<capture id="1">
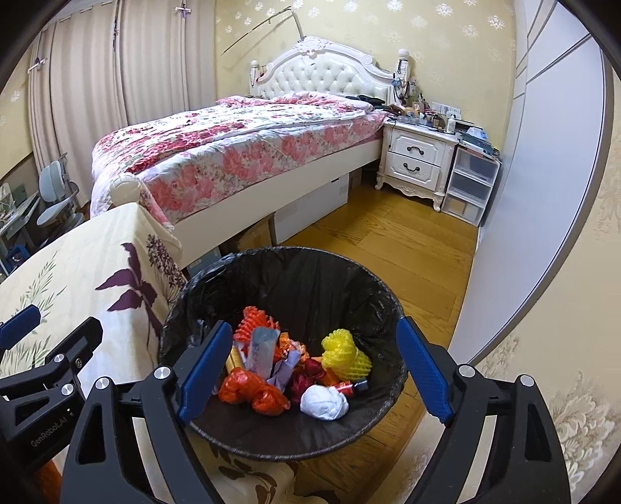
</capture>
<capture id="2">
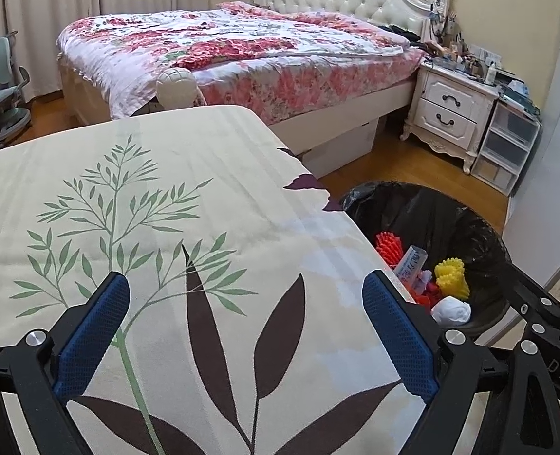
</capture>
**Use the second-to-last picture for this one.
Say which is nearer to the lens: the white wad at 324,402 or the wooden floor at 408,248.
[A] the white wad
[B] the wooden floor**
A

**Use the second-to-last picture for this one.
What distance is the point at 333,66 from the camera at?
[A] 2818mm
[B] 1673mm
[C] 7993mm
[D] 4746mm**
B

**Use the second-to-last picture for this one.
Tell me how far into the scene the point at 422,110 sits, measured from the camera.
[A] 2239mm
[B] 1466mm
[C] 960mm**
B

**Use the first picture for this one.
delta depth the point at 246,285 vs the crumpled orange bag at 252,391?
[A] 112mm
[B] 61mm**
A

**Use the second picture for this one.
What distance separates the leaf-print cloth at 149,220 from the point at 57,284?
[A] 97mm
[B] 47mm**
A

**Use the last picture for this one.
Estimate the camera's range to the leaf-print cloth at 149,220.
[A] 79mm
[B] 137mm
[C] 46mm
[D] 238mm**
D

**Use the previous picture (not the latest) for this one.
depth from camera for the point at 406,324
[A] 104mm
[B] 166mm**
A

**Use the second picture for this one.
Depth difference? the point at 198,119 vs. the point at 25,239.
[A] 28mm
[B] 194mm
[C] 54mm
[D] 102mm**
B

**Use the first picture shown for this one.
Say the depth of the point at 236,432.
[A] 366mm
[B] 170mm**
B

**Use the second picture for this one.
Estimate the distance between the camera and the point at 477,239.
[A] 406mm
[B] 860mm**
A

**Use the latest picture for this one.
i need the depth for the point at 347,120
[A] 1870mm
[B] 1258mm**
B

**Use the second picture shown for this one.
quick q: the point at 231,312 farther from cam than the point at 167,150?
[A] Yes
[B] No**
B

